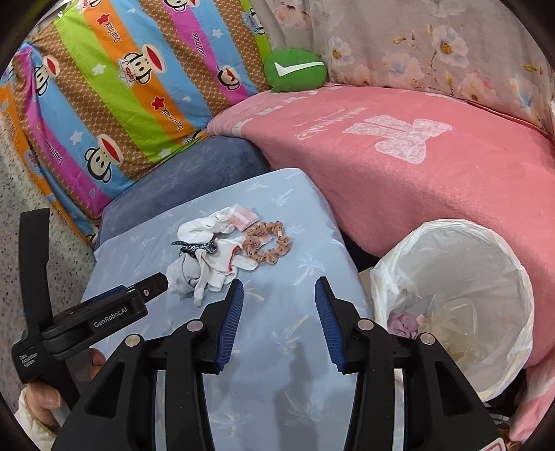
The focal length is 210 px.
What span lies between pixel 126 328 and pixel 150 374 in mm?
335

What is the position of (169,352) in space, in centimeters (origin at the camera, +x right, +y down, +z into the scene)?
(-4.0, 4.3, 6.2)

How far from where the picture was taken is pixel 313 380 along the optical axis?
18.2 centimetres

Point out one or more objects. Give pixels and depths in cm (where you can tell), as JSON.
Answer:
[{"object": "scrunchie", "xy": [267, 245], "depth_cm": 33.5}, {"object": "striped monkey-print pillow", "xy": [104, 87]}, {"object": "socks", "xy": [208, 264], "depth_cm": 30.8}, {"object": "pink blanket", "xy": [416, 167], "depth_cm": 30.4}, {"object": "green cushion", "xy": [295, 69], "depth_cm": 92.0}, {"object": "white bag-lined bin", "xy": [447, 226], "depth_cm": 24.0}]

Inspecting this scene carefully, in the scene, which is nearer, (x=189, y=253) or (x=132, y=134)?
(x=189, y=253)

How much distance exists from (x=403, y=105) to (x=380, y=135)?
290 millimetres

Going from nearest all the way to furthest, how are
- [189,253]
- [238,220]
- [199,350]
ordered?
[199,350], [189,253], [238,220]

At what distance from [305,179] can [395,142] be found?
21.2 centimetres

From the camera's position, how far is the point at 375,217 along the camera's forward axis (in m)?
0.412

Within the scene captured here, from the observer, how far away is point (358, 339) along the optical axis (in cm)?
7.4

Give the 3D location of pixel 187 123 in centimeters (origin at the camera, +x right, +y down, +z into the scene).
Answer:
(-45.1, -54.1, 89.2)

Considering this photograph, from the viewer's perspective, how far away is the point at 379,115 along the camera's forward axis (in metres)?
0.490

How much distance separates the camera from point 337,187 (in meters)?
0.473

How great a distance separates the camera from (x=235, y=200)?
0.455m

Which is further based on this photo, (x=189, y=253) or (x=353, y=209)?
(x=353, y=209)

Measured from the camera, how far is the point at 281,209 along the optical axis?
386 millimetres

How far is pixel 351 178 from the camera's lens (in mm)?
415

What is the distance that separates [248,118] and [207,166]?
0.887ft
